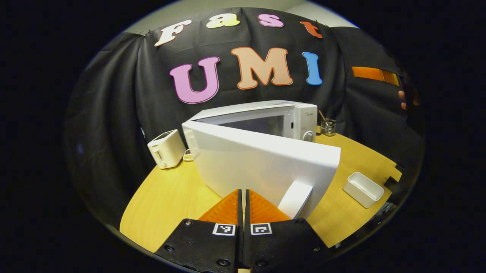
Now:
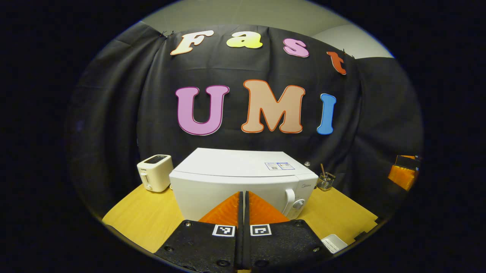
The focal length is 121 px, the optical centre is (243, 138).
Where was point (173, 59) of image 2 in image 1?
[159, 49]
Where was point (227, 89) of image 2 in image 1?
[217, 59]
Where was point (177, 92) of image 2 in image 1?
[171, 72]
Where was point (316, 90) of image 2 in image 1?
[297, 49]
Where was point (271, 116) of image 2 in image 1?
[262, 73]
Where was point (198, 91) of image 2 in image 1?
[191, 66]
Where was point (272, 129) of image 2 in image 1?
[265, 83]
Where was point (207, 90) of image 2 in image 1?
[199, 63]
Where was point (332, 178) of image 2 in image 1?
[333, 122]
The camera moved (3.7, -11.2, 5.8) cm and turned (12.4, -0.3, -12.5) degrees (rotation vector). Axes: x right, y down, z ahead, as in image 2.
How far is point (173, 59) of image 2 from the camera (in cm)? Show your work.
Match in image 1: (159, 49)
Lens distortion: too large to triangulate
Depth ≈ 50.7 cm
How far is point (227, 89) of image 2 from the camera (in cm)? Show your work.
Match in image 1: (217, 59)
Lens distortion: too large to triangulate
Depth ≈ 55.6 cm
